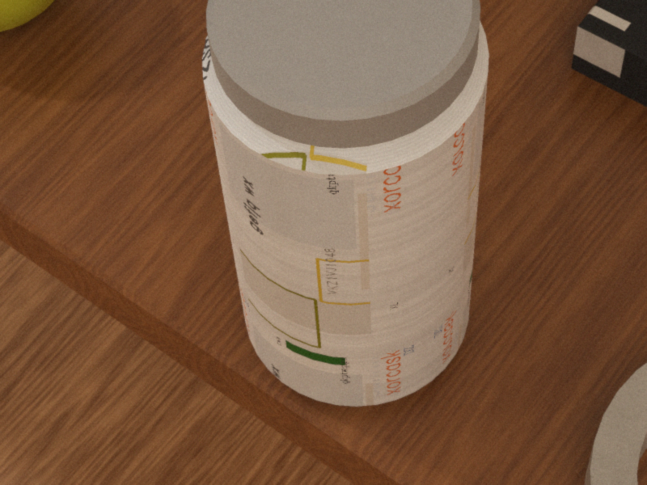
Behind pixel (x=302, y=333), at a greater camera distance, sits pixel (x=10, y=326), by 1.017 m.
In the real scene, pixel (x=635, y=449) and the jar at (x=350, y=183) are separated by 0.133 m, point to point.
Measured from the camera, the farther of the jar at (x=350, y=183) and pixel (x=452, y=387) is pixel (x=452, y=387).
